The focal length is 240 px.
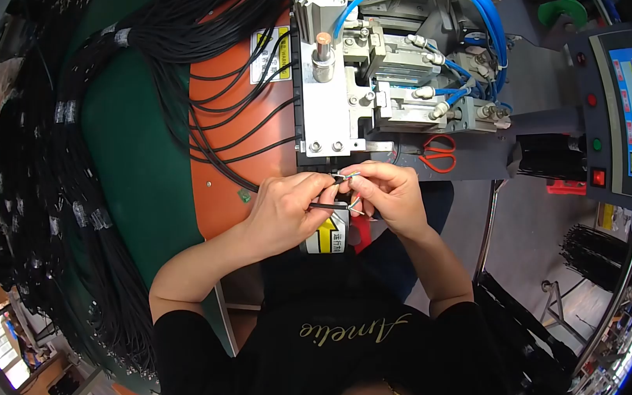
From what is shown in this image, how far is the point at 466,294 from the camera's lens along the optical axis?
0.317 meters

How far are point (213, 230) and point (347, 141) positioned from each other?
0.223m

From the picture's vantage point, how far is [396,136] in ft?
1.344

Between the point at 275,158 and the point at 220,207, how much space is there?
0.103m

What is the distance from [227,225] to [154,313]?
0.172 meters

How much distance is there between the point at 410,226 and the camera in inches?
10.14

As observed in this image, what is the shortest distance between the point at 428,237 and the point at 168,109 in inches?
15.57

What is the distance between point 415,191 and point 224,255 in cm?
22.8

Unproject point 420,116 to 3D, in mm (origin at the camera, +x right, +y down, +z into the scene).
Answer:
(122, -94, 249)

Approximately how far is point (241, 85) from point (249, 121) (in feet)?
0.168

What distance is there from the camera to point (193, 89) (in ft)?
0.914

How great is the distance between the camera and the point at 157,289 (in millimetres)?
258

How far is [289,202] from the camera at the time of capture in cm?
22.4

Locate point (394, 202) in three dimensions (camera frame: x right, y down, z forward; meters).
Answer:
(0.085, 0.006, 0.254)

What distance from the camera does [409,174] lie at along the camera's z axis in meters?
0.252

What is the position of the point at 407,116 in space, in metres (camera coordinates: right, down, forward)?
(0.105, -0.091, 0.248)

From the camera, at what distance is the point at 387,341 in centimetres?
23.1

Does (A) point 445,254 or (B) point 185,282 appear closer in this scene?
(B) point 185,282

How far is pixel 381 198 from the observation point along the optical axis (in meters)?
0.255
